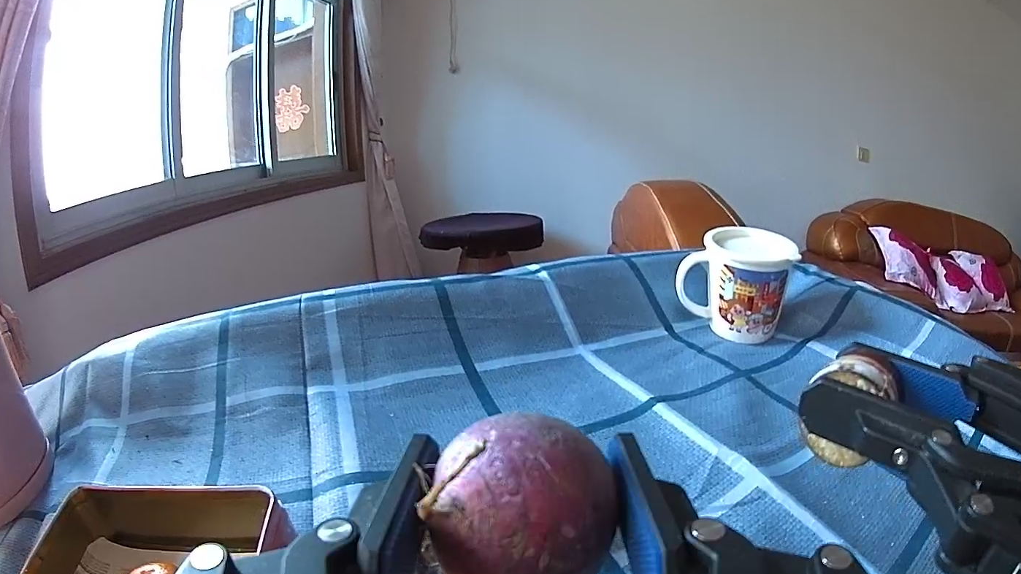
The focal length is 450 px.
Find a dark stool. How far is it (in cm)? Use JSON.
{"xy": [488, 238], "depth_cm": 200.4}
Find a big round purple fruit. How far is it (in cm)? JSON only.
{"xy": [516, 512], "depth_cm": 8.4}
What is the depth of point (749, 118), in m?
2.051
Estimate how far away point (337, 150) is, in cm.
199.0
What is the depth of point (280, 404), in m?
0.293
